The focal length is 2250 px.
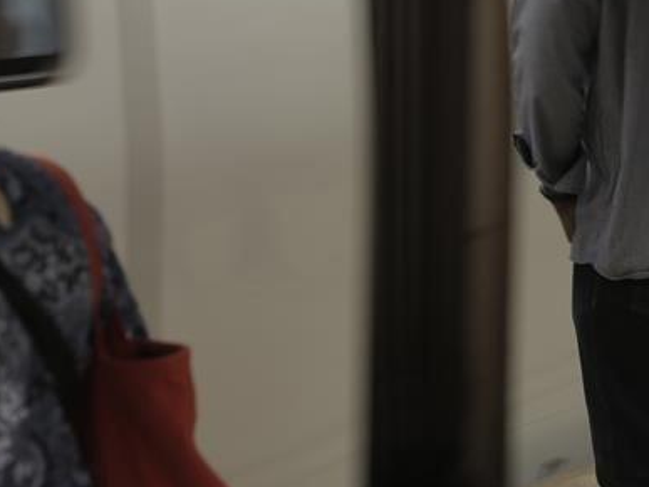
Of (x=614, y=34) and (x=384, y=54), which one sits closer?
(x=614, y=34)

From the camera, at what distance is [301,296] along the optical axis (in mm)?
4899

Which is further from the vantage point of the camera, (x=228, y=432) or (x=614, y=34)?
(x=228, y=432)

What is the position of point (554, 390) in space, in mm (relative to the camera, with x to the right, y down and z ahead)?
(607, 389, 5944)

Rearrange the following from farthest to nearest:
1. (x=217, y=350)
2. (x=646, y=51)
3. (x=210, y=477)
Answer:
(x=217, y=350), (x=646, y=51), (x=210, y=477)

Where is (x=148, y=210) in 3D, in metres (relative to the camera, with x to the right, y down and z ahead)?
(-0.34, -0.06, 4.45)

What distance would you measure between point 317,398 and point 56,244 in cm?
272

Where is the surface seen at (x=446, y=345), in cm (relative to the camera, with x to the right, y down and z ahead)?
(30, 25, 547)

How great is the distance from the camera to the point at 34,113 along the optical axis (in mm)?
4159

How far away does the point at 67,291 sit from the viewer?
230 centimetres

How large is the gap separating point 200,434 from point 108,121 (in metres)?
0.74

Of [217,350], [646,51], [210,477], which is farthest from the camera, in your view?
[217,350]

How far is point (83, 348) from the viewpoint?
2.34 meters

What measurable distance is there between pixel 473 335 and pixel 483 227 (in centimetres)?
27

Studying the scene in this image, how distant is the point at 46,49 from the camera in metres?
4.19

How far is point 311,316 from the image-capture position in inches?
194

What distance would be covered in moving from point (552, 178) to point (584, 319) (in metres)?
0.26

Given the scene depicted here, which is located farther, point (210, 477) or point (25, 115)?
point (25, 115)

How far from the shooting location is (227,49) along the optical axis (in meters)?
4.62

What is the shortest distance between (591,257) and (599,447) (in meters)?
0.35

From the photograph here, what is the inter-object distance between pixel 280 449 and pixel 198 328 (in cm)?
40

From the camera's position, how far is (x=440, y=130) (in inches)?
211

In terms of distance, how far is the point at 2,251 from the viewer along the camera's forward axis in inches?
88.2
